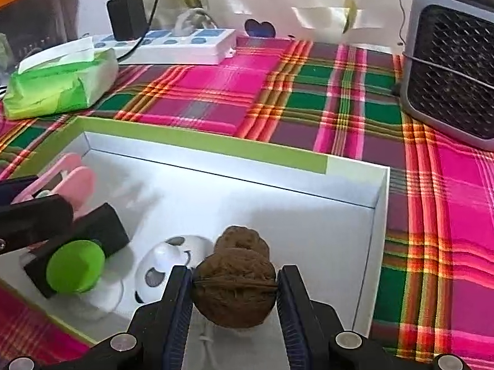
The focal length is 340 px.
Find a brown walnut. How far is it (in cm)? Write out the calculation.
Location: (236, 290)
Endpoints: (231, 327), (238, 247)
Size in the image = √((238 - 231)² + (327 - 247)²) = 80 px
True size ≈ 2.8 cm
Depth = focal length · true size / size in the image = 340 · 2.8 / 80 = 11.9 cm
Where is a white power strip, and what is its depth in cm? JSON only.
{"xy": [186, 45], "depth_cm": 40.1}
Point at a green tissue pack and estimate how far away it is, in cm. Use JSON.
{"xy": [61, 84], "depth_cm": 34.2}
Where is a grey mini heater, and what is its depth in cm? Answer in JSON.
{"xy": [470, 76], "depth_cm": 21.7}
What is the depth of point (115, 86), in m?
0.392
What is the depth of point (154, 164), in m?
0.262
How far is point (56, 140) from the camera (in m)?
0.248
